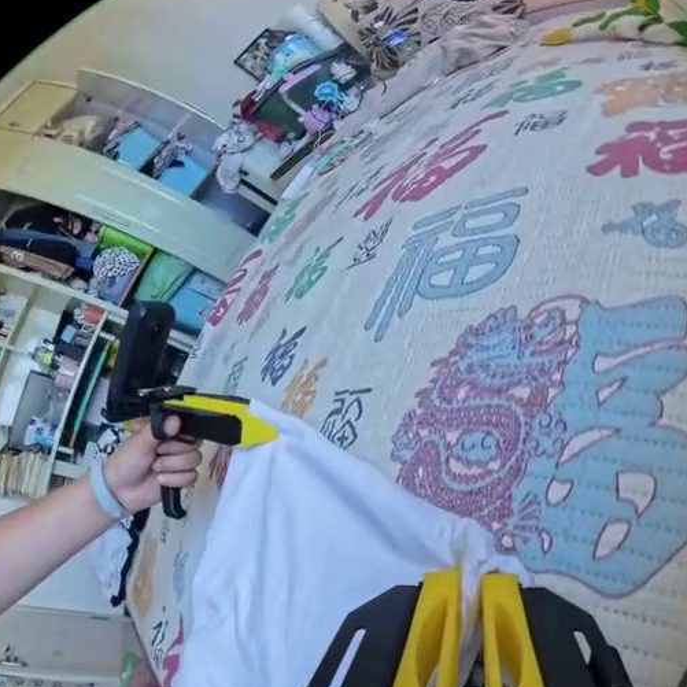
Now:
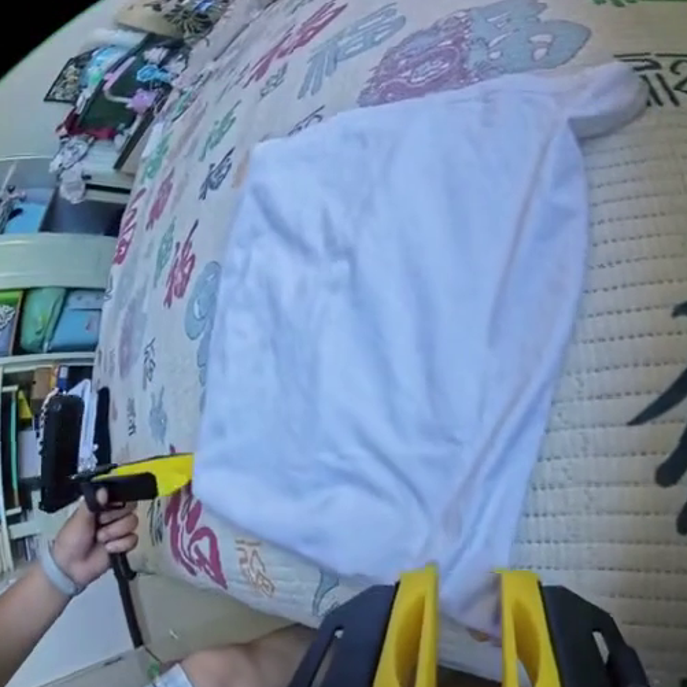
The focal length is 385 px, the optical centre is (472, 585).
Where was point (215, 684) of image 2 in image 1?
out of view
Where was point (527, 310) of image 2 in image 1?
out of view
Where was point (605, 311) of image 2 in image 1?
out of view
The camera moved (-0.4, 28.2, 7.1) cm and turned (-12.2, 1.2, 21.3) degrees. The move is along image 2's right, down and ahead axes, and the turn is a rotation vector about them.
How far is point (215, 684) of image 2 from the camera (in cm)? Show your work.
Same point in image 1: out of view, so can't triangulate
Estimated depth ≈ 38.0 cm
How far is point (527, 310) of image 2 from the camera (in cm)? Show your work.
Same point in image 1: out of view, so can't triangulate
Estimated depth ≈ 16.4 cm
